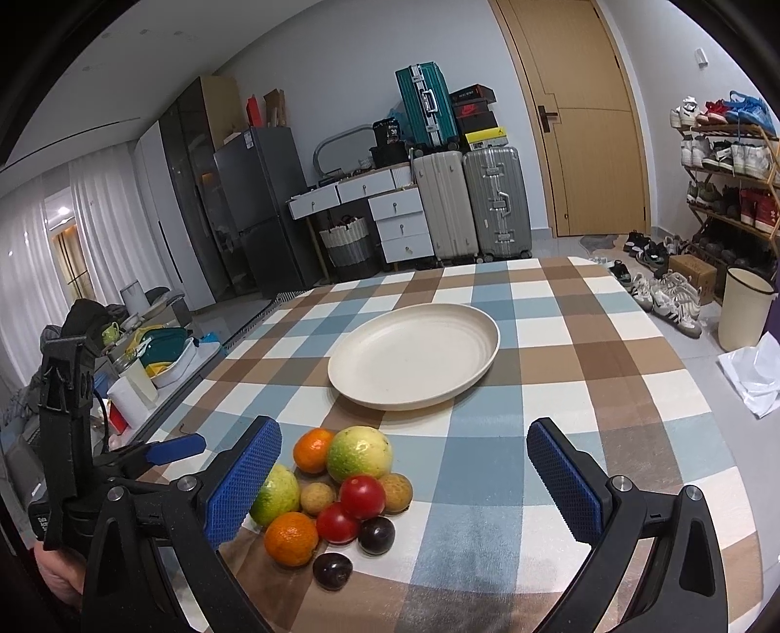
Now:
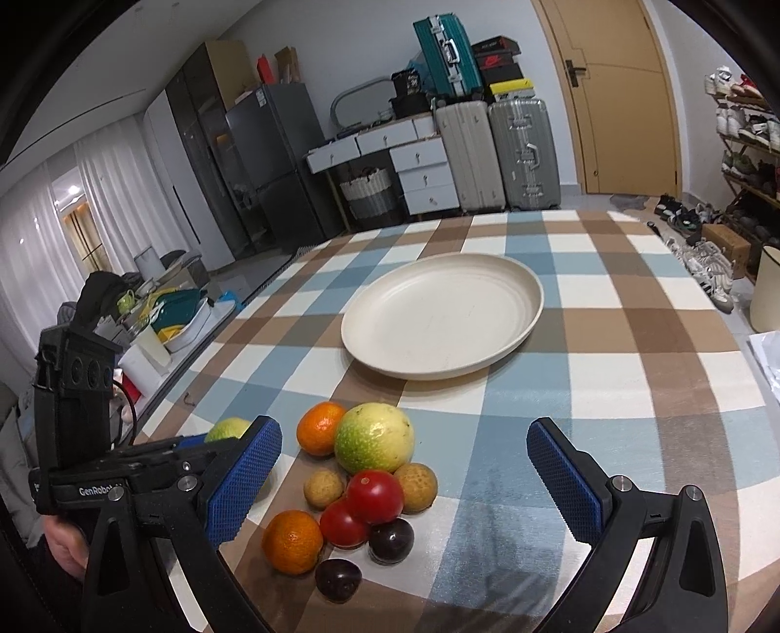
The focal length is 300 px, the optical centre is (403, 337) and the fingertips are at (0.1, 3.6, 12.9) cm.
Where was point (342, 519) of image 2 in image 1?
[335, 518]
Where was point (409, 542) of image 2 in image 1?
[392, 535]
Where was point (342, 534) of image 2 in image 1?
[335, 531]
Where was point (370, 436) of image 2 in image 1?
[357, 450]
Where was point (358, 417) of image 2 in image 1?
[346, 436]
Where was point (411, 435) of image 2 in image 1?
[390, 451]
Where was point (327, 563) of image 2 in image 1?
[323, 556]
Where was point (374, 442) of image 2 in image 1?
[360, 455]
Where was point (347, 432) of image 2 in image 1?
[338, 447]
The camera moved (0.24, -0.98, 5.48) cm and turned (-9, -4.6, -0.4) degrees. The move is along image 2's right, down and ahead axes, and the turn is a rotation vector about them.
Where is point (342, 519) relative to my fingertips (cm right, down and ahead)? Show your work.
Same point in image 1: (335, 518)
Lens distortion: significant, but it mostly cancels in the depth
Without the rotation = (335, 518) rotated by (9, 4.6, 0.4) degrees = (363, 456)
Parallax in y = 456 - 519 = -63 px
Pixels from centre = 456 - 337 = 119 px
Depth = (focal length * move down - pixels from centre * move ahead) / parallax = (300 * (-0.98) - 119 * 5.48) / (-63) = (-294 - 652.12) / (-63) = -946.12 / (-63) = 15.0 cm
Right of the camera ~ -3.6 cm
Down from the camera ~ 10.7 cm
Offset = (right, down, depth) - fingertips = (-3.6, 10.7, 15.0) - (0.1, 3.6, 12.9) = (-3.7, 7.1, 2.1) cm
Would the fingertips close on that exact spot? no
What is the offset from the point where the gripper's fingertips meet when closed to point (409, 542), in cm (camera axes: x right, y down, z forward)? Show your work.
Same point in image 1: (392, 535)
Lens distortion: significant, but it mostly cancels in the depth
Without the rotation = (392, 535) rotated by (9, 4.6, 0.4) degrees = (415, 473)
Parallax in y = 473 - 542 = -69 px
Pixels from centre = 473 - 337 = 136 px
Depth = (focal length * move down - pixels from centre * move ahead) / parallax = (300 * (-0.98) - 136 * 5.48) / (-69) = (-294 - 745.28) / (-69) = -1039.28 / (-69) = 15.1 cm
Right of the camera ~ 0.3 cm
Down from the camera ~ 12.5 cm
Offset = (right, down, depth) - fingertips = (0.3, 12.5, 15.1) - (0.1, 3.6, 12.9) = (0.2, 8.9, 2.2) cm
Would the fingertips close on that exact spot? no
